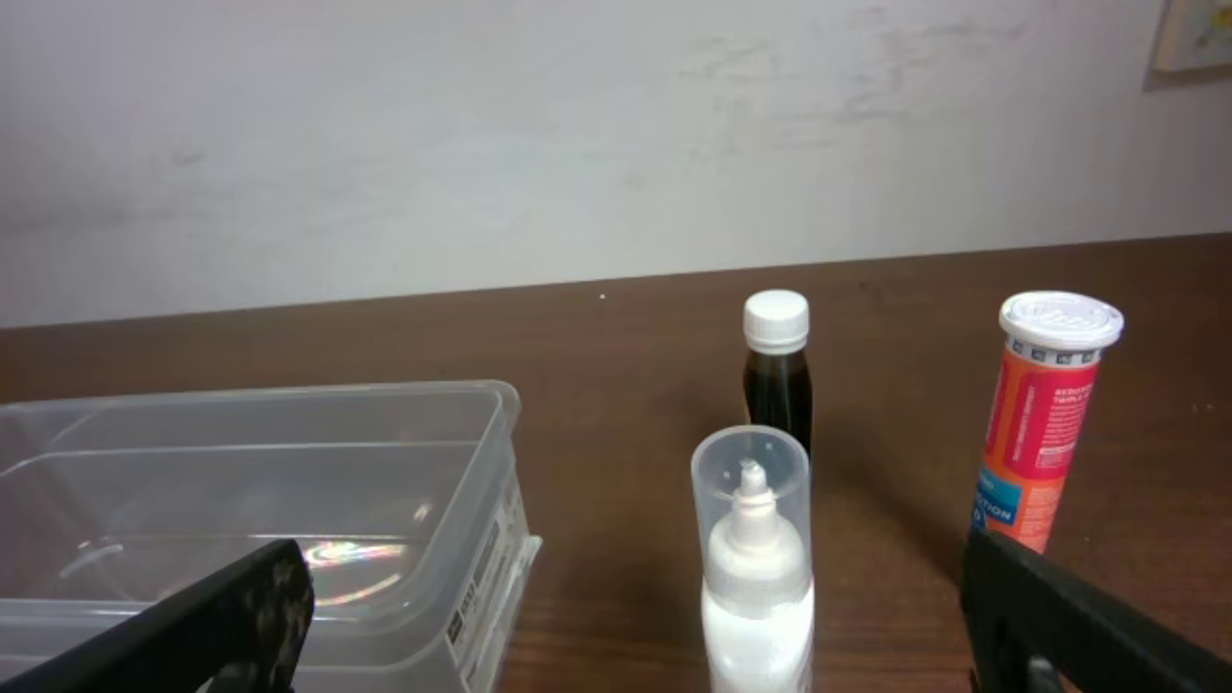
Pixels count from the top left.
The white cap at 776,308 from the white bottle at 759,568, distance? A rough figure will do.
Around 16 cm, point to point.
Set the gripper width for the white cap at 776,308: how wide is it? A rough figure will do.
It measures about 3 cm.
At what distance from the camera does the white bottle at 759,568 appear? A rough figure will do.
It's 15 cm away.
The small bottle at 776,378 — depth? A rough figure will do.
Roughly 30 cm.
